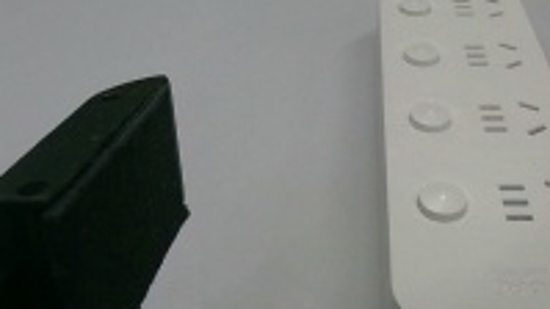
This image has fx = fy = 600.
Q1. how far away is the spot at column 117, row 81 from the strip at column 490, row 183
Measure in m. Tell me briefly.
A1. I get 0.198 m.

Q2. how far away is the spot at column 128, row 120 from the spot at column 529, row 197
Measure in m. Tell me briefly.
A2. I get 0.130 m.

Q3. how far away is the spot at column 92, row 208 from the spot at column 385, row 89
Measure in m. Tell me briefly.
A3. I get 0.162 m.

